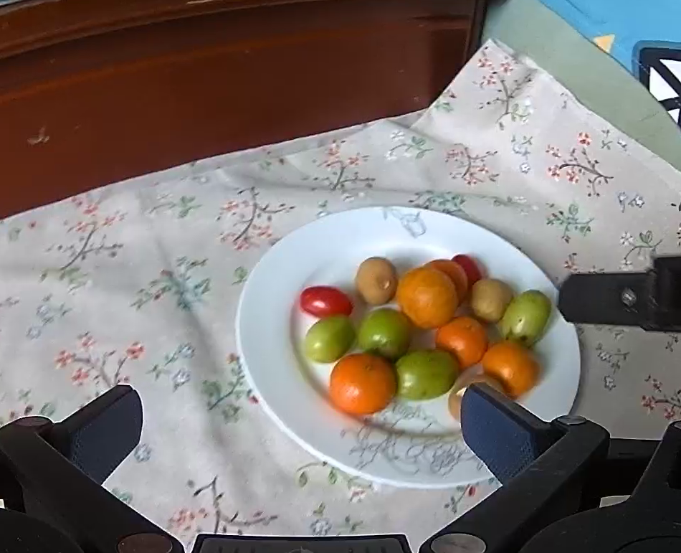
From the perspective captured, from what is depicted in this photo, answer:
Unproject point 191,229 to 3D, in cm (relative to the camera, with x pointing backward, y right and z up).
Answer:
(-35.8, -10.3, 3.2)

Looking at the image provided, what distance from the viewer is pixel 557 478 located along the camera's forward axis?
78 millimetres

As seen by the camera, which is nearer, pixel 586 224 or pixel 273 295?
pixel 273 295

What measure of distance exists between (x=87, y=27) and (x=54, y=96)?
57mm

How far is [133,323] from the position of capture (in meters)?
0.30

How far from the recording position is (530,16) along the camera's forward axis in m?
0.40

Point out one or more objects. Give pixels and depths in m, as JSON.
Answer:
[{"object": "white plate", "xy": [272, 340], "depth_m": 0.293}, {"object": "brown wooden cabinet", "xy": [193, 67], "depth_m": 0.340}]

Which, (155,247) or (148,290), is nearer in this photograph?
(148,290)

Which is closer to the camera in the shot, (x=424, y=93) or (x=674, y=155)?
(x=674, y=155)

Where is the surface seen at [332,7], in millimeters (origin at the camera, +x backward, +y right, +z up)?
(-357, -3, 196)

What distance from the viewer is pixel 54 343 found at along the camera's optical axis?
0.29 meters

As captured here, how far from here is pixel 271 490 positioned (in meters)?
0.24

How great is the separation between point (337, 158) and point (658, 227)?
0.862 feet

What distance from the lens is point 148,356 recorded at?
0.28 m

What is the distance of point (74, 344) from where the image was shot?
0.944 feet

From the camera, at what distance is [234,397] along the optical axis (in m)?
0.28

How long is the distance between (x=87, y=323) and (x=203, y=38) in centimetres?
20.2

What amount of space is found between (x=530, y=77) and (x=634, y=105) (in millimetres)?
101
